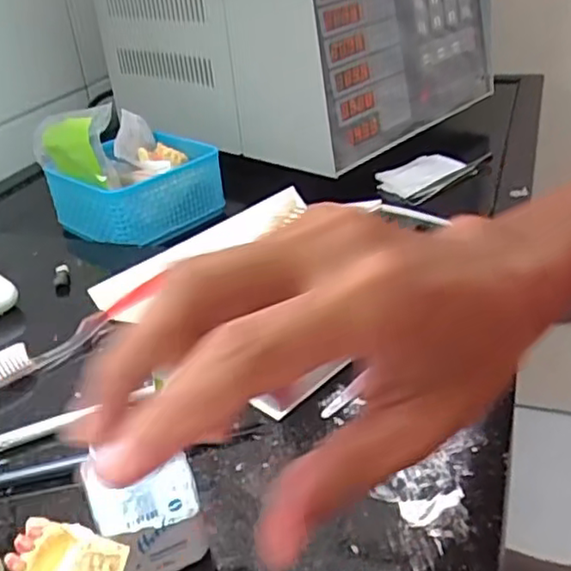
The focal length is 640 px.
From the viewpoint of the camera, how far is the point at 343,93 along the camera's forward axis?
62.0cm

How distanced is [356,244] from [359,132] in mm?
482

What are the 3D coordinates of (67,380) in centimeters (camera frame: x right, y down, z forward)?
(-14.0, 6.1, 41.5)

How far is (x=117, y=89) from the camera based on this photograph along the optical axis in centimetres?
82.6

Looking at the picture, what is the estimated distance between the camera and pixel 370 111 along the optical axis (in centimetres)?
64.8

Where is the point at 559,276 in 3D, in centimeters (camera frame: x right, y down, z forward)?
(10.9, -0.4, 25.8)

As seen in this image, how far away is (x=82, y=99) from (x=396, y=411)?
833 millimetres

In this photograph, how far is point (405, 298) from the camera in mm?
169

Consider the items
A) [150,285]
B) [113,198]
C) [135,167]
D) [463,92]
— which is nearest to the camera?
[150,285]

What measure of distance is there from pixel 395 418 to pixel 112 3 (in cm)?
69.7

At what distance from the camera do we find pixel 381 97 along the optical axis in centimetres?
65.8

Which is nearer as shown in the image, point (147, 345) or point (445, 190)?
point (147, 345)

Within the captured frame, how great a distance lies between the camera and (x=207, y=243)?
20.98 inches

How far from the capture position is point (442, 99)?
74.3 cm

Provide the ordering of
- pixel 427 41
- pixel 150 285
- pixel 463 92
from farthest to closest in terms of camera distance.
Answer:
pixel 463 92, pixel 427 41, pixel 150 285

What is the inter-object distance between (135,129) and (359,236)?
1.709ft

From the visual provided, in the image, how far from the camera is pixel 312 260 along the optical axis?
17.8 centimetres

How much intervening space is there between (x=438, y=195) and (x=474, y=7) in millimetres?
285

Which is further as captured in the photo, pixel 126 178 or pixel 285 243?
pixel 126 178

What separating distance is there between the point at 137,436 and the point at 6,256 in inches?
19.09

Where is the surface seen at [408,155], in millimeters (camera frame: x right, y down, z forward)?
(132, -141, 694)

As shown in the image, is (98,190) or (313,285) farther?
(98,190)

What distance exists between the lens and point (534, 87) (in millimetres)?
939
